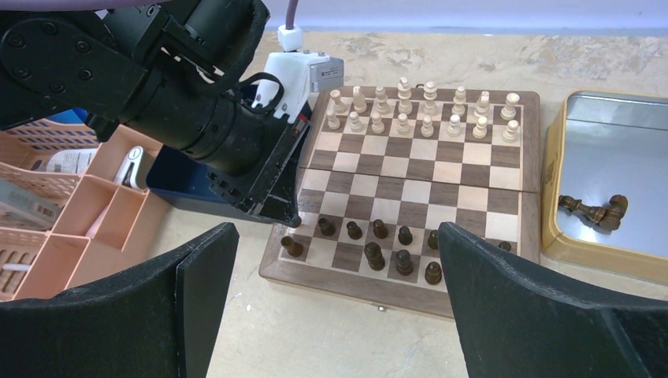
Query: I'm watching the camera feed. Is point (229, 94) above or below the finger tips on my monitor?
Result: Point (229, 94) appears above the finger tips in the 2D image.
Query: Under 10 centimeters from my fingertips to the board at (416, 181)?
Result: nope
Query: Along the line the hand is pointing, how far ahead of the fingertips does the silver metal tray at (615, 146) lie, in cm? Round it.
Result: The silver metal tray at (615, 146): 20 centimeters.
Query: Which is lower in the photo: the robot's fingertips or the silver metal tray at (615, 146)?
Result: In the photo, the robot's fingertips appear lower than the silver metal tray at (615, 146).
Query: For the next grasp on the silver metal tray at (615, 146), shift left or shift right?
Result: Right, I think.
